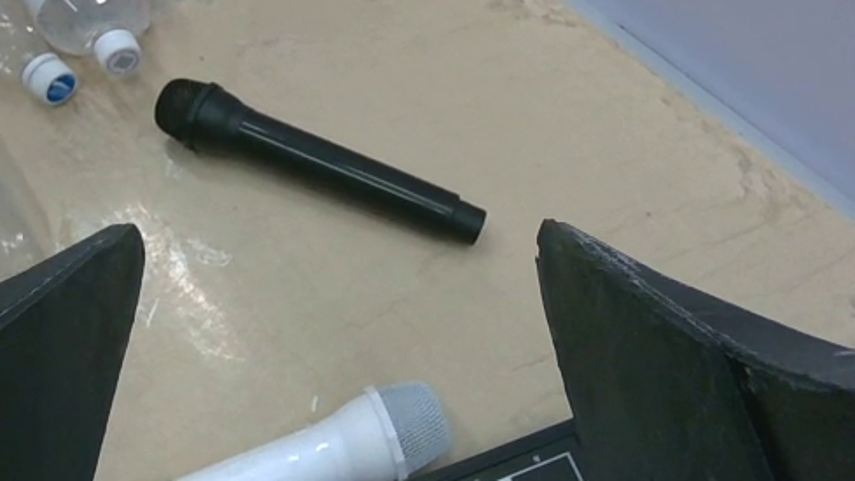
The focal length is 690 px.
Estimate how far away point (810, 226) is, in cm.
48.2
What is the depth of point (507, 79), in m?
0.544
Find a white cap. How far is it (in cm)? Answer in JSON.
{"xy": [53, 83], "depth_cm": 48.5}
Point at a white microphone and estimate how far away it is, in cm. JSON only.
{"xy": [390, 432], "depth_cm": 34.6}
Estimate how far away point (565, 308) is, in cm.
13.2
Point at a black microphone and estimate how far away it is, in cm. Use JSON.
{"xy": [200, 114], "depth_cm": 45.6}
